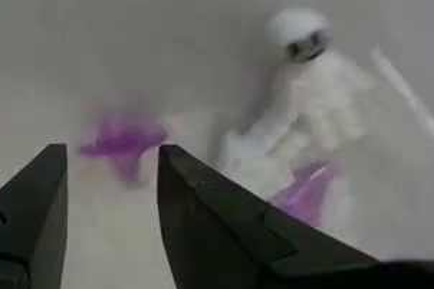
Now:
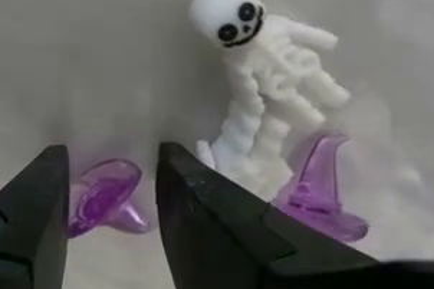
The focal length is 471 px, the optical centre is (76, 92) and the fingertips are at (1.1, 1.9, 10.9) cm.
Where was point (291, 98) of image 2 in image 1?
[318, 120]
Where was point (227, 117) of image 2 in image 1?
[260, 120]
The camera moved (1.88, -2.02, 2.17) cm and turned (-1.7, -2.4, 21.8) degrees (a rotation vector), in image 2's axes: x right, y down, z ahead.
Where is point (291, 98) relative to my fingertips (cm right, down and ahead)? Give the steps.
Match in image 1: (318, 120)
Lens distortion: small
With the camera's turn undone = (318, 120) rotated by (1.7, 2.4, -21.8) degrees = (334, 9)
Parallax in y = 9 - 98 = -89 px
Pixels from centre = 9 - 92 = -83 px
Depth = (focal length * move down - pixels from centre * move ahead) / parallax = (471 * (-2.02) - (-83) * 2.17) / (-89) = (-951.42 - (-180.11)) / (-89) = -771.31 / (-89) = 8.7 cm
Right of the camera = (x - centre x) * depth / focal length = (291 - 76) * 8.7 / 471 = 4.0 cm
Down from the camera = (y - centre y) * depth / focal length = (98 - 92) * 8.7 / 471 = 0.1 cm
From the fingertips = (right, down, depth) - fingertips = (4.0, 0.1, 8.7) - (1.1, 1.9, 10.9) = (2.9, -1.8, -2.2) cm
If I closed now, would that point be between the fingertips? no
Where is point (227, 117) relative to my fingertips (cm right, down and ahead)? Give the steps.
Match in image 1: (260, 120)
Lens distortion: small
With the camera's turn undone = (260, 120) rotated by (1.7, 2.4, -21.8) degrees = (277, 31)
Parallax in y = 31 - 117 = -86 px
Pixels from centre = 31 - 92 = -61 px
Depth = (focal length * move down - pixels from centre * move ahead) / parallax = (471 * (-2.02) - (-61) * 2.17) / (-86) = (-951.42 - (-132.37)) / (-86) = -819.05 / (-86) = 9.5 cm
Right of the camera = (x - centre x) * depth / focal length = (227 - 76) * 9.5 / 471 = 3.0 cm
Down from the camera = (y - centre y) * depth / focal length = (117 - 92) * 9.5 / 471 = 0.5 cm
From the fingertips = (right, down, depth) - fingertips = (3.0, 0.5, 9.5) - (1.1, 1.9, 10.9) = (1.9, -1.4, -1.4) cm
If I closed now, would that point be between the fingertips? maybe
